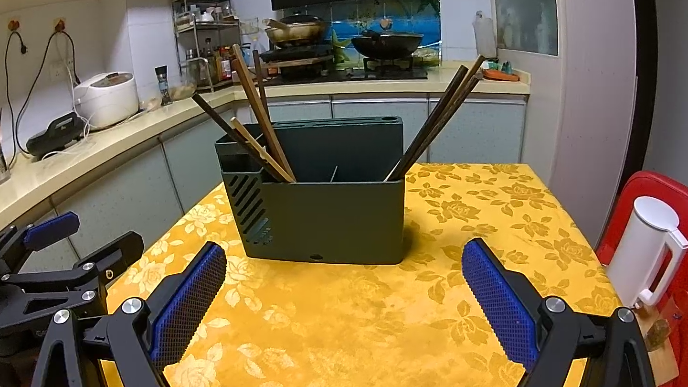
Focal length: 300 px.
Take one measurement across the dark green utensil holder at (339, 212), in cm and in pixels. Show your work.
Real size ≈ 17.4 cm
Opposite edges: (308, 121), (312, 261)
Size in the image = √((312 − 308)² + (261 − 121)²) = 140 px
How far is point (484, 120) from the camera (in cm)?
99.6
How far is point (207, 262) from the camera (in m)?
0.096
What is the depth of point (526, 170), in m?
0.531
